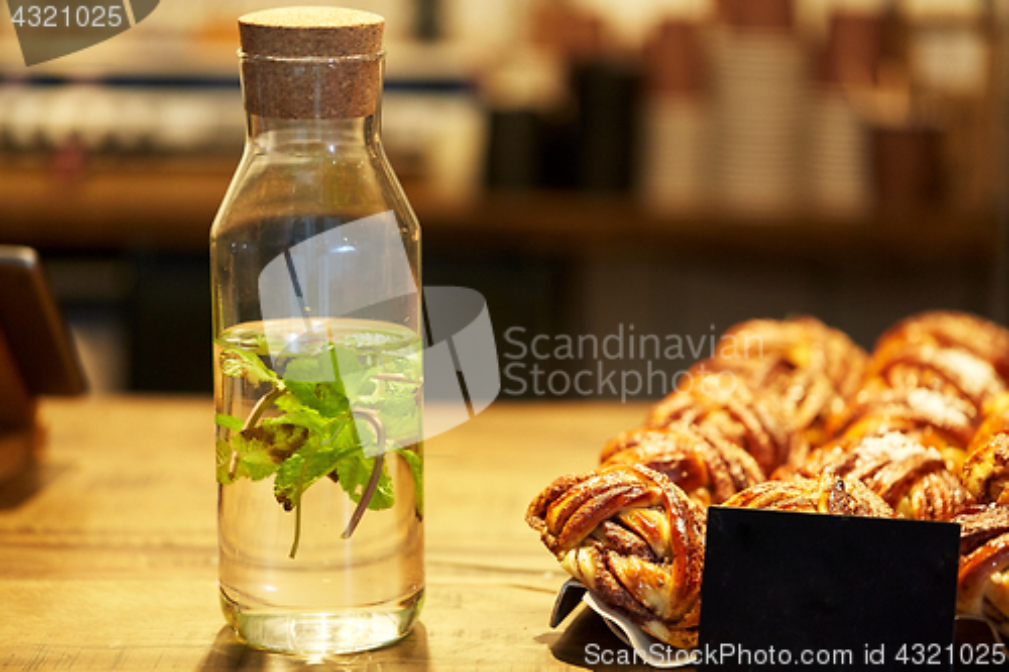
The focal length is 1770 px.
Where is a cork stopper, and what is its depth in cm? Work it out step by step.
Location: (311, 63)
Endpoints: (243, 61), (380, 63)
Apparent span = sqrt((380 - 243)^2 + (63 - 61)^2) = 137 px
Actual span ≈ 5.9 cm
Depth = focal length * actual span / apparent span = 1770 * 5.9 / 137 = 76.2 cm
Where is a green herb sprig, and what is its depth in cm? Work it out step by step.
Location: (323, 422)
Endpoints: (222, 432), (416, 414)
Apparent span = sqrt((416 - 222)^2 + (432 - 414)^2) = 195 px
Actual span ≈ 8.4 cm
Depth = focal length * actual span / apparent span = 1770 * 8.4 / 195 = 76.2 cm
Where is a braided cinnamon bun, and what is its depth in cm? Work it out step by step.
Location: (897, 475)
Endpoints: (814, 451), (971, 501)
Apparent span = sqrt((971 - 814)^2 + (501 - 451)^2) = 165 px
Actual span ≈ 7.5 cm
Depth = focal length * actual span / apparent span = 1770 * 7.5 / 165 = 80.5 cm
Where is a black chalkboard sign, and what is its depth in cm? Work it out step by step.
Location: (828, 592)
Endpoints: (705, 590), (955, 596)
Apparent span = sqrt((955 - 705)^2 + (596 - 590)^2) = 250 px
Actual span ≈ 10.4 cm
Depth = focal length * actual span / apparent span = 1770 * 10.4 / 250 = 73.6 cm
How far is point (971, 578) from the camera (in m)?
0.749
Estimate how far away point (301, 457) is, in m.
0.754
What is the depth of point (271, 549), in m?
0.771
